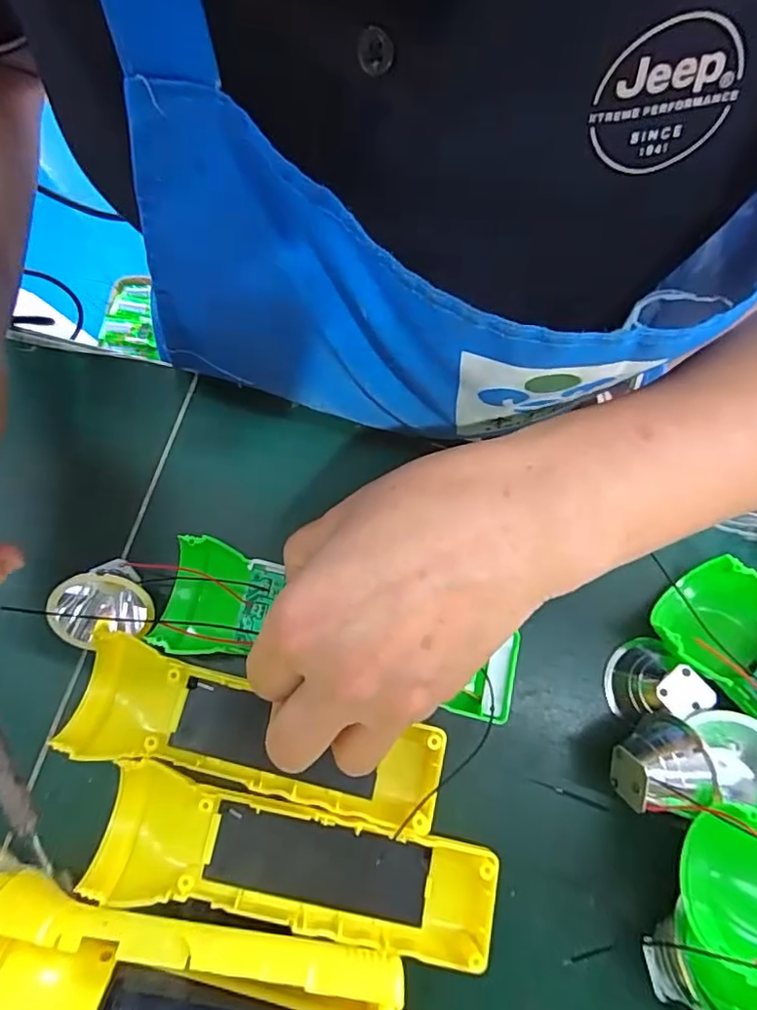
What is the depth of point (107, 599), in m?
0.240
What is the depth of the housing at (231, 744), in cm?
25.1
